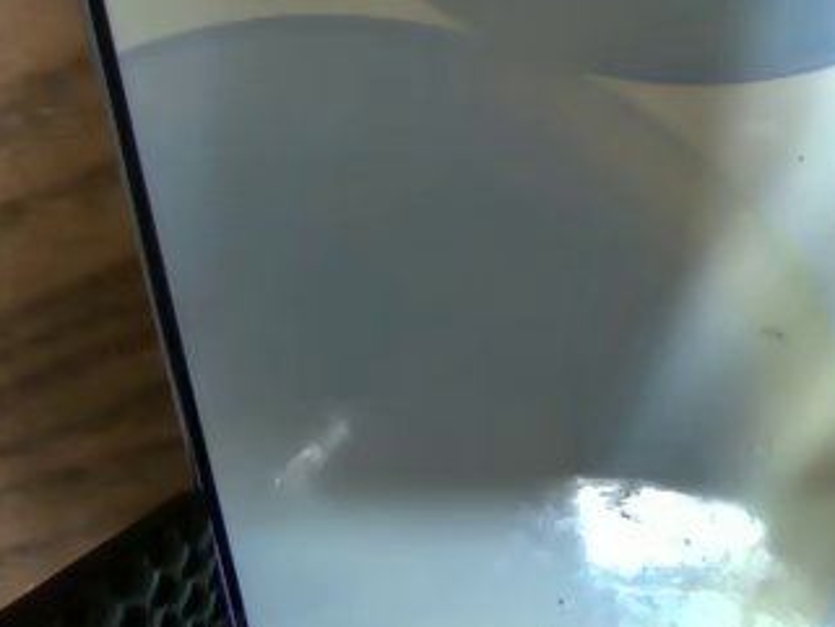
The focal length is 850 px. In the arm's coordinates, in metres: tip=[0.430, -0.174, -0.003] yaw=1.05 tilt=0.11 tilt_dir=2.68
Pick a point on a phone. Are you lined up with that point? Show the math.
Phone: at (550, 45)
Where the gripper would land: (529, 540)
Gap right in the picture ≈ 0.001 m
Gap up in the picture ≈ 0.056 m
Picture right, in the arm's axes = (cos(yaw), sin(yaw)) = (cos(1.05), sin(1.05)) = (0.498, 0.867)
Picture up, in the arm's axes = (-sin(yaw), cos(yaw)) = (-0.867, 0.498)
Move = gap right × picture right + gap up × picture up = 0.001 × (0.498, 0.867) + 0.056 × (-0.867, 0.498) = (-0.048, 0.029) m
New position = tip + move = (0.430, -0.174) + (-0.048, 0.029) = (0.382, -0.145) m
Length of the move = √((-0.048)² + 0.029²) = 0.056 m
Lined up (within 0.02 m)? 0.056 ≥ 0.02, so no
